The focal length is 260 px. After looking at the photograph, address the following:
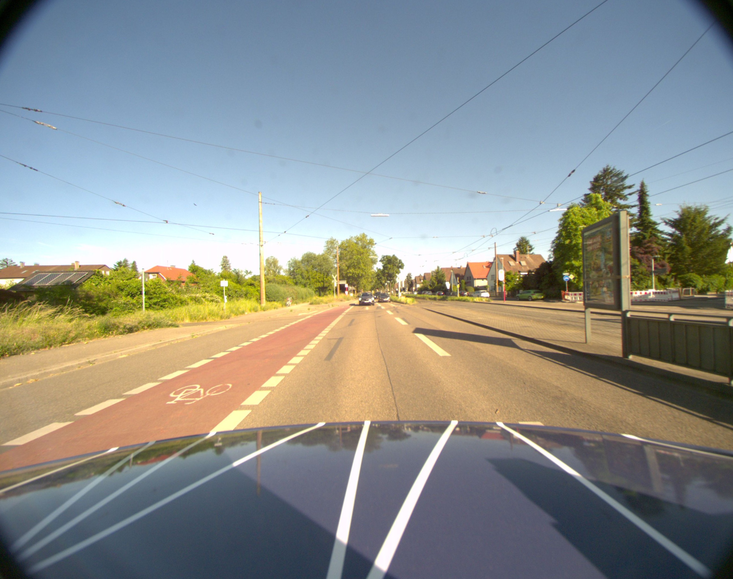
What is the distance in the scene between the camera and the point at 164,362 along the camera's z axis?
21.8 feet

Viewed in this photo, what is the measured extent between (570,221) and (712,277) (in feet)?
78.1

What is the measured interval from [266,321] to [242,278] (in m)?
18.4

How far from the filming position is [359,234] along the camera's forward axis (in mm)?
74695

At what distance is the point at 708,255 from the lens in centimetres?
3380

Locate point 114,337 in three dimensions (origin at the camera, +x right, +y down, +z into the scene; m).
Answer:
(-8.85, 1.58, 8.98)

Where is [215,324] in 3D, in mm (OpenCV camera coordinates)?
(-8713, 1842, 14720)

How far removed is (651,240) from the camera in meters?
30.0

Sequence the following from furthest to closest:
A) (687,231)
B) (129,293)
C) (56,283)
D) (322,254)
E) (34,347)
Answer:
(322,254) > (687,231) > (56,283) > (129,293) > (34,347)

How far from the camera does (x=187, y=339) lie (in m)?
9.60

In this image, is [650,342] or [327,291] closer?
[650,342]

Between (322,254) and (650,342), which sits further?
(322,254)

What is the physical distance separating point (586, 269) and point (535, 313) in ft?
38.3

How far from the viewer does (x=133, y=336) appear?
384 inches

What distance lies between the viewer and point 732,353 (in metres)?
3.52

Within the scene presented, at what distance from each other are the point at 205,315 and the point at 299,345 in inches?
420

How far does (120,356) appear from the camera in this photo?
7073mm

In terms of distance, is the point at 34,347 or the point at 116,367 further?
the point at 34,347

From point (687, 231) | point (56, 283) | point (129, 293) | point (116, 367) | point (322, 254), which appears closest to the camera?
point (116, 367)

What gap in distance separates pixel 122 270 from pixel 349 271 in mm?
49478

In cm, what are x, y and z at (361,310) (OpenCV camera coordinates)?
(-55, 156, 2232)

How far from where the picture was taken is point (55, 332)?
7.65 meters

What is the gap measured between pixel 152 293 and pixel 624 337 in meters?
22.5
